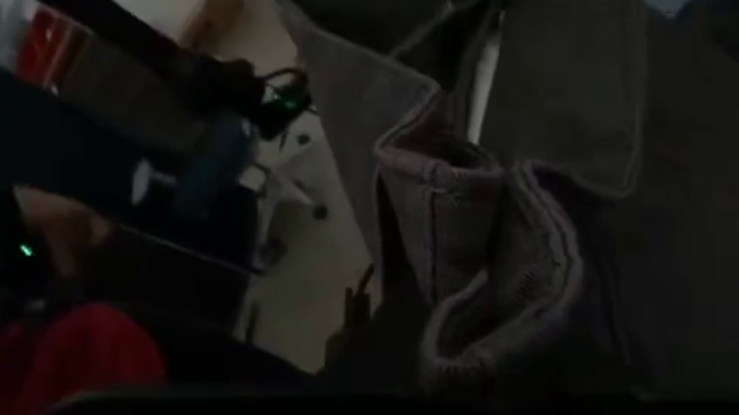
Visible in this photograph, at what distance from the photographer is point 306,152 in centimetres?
257.4

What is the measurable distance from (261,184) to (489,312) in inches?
106.26

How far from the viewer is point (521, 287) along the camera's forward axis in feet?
0.26

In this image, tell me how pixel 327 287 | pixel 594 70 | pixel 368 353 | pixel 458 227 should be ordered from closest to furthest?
pixel 368 353 → pixel 458 227 → pixel 594 70 → pixel 327 287

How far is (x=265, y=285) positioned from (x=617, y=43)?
240.2 centimetres

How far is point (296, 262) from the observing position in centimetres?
230.8

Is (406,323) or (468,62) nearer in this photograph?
(406,323)

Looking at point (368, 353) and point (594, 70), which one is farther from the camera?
point (594, 70)

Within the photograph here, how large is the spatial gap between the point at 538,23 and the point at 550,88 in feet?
0.09

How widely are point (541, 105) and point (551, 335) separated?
0.392 feet

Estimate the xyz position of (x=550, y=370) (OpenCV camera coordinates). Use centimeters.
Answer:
(2.3, 2.0, 6.1)

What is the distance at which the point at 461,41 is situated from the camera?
0.615ft

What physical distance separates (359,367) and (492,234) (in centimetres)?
3.8

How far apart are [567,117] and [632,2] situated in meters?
0.04

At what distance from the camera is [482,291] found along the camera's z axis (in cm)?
8.7

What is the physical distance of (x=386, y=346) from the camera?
0.07 meters

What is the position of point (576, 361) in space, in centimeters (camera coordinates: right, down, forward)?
(2.6, 2.0, 6.1)

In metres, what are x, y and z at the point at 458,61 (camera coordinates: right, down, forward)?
(0.035, -0.057, 0.187)

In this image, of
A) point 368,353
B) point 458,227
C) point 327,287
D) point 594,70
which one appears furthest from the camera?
point 327,287

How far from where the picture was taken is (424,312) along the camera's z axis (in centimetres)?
8.0

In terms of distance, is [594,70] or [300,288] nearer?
[594,70]

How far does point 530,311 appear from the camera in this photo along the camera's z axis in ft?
0.25

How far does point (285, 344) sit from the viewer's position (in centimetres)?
211.7
